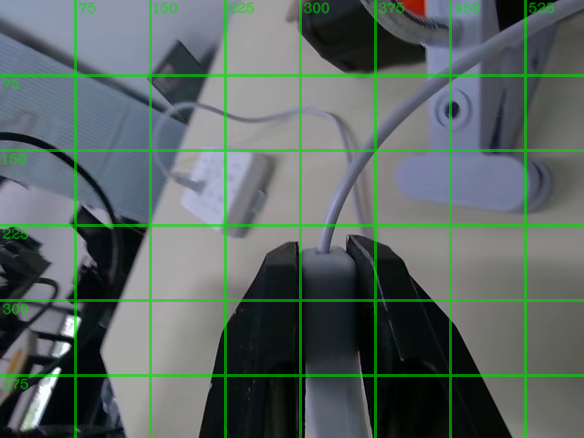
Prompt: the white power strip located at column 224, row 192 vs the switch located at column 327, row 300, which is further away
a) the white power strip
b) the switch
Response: a

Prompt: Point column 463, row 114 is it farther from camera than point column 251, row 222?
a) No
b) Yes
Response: a

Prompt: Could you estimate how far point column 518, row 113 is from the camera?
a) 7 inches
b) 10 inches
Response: a

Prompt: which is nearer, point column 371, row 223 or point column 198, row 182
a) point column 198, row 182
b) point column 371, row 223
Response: b

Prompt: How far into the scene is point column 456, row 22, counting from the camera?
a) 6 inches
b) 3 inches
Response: a

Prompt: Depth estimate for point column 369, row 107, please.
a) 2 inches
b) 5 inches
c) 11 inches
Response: c

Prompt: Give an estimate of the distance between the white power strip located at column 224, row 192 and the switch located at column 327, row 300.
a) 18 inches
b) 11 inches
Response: b

